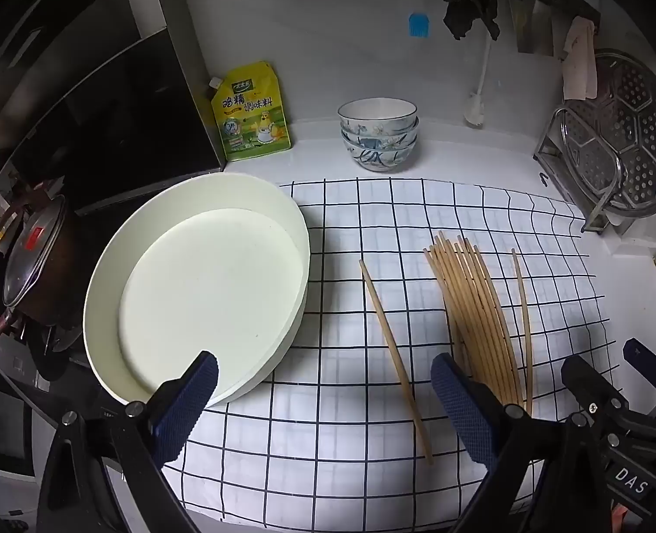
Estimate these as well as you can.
distance camera to the shallow wall at 107,266: 26.8 cm.
the surface at 448,319 z distance from camera: 27.1 cm.
distant one of the surface at 402,405, the surface at 314,92: The surface at 314,92.
est. distance the shallow wall at 107,266 to the surface at 302,460: 33.7 cm.
camera-to-surface at 445,360 distance: 9.6 cm.
proximity winner the surface at 452,193 vs the surface at 302,460: The surface at 302,460.
the surface at 540,355 depth (from camera): 23.3 cm.
measured distance the surface at 402,405 to the surface at 445,360: 16.5 cm.
